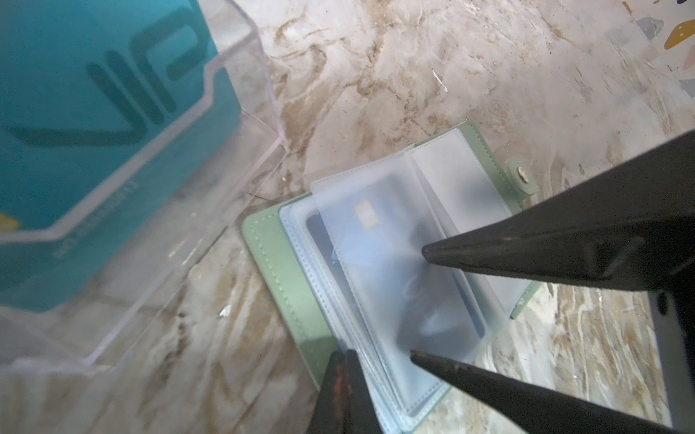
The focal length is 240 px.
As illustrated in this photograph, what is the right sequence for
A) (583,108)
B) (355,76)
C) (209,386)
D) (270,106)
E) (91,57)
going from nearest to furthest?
(91,57), (209,386), (270,106), (355,76), (583,108)

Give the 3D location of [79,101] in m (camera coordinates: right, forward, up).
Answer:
(-0.065, 0.060, 0.029)

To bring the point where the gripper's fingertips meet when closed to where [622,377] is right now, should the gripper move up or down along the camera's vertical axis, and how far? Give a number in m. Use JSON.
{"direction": "down", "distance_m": 0.037}

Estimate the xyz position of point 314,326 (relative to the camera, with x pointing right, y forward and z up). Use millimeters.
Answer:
(-11, 97, -36)

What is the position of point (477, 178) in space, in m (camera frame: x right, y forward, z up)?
(0.081, 0.147, 0.028)

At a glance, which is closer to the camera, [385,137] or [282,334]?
[282,334]

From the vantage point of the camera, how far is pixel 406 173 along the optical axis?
0.408ft

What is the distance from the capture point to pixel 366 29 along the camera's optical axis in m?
0.165

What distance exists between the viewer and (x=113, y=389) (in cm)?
7.7

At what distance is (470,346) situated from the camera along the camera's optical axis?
11.3 cm

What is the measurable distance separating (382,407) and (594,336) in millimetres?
158

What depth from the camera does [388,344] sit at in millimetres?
100

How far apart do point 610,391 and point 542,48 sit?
0.917ft

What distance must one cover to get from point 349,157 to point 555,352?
0.158m

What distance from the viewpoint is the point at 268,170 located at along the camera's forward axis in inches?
4.46

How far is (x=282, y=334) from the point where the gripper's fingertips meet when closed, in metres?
0.026

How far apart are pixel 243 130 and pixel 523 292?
171mm

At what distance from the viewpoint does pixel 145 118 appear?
7.4 centimetres

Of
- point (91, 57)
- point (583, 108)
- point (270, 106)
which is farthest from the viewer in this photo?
point (583, 108)

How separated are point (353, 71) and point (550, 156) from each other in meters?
0.170

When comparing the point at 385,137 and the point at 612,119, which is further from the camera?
the point at 612,119

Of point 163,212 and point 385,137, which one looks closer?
point 163,212

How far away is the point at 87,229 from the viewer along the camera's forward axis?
0.069 meters

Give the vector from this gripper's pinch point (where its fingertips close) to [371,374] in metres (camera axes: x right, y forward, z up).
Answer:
(0.012, 0.002, -0.003)

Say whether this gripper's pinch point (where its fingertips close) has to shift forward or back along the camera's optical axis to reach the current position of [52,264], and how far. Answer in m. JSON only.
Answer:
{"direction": "back", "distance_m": 0.028}

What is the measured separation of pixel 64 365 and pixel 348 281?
0.093m

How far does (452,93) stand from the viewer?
0.578 feet
